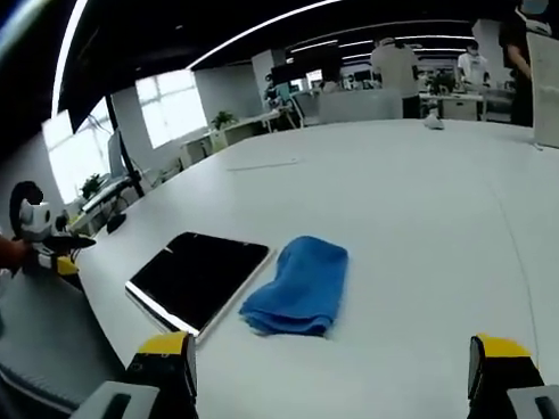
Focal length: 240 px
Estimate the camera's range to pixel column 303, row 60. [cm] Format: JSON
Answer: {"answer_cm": 251.9}
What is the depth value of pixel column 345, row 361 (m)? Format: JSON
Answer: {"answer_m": 0.148}
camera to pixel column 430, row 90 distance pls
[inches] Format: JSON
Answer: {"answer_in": 89.4}
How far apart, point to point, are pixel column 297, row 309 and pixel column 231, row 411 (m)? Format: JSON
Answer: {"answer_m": 0.107}
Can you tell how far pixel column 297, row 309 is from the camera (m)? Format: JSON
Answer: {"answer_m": 0.191}
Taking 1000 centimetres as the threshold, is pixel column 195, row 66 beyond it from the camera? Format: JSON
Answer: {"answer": false}
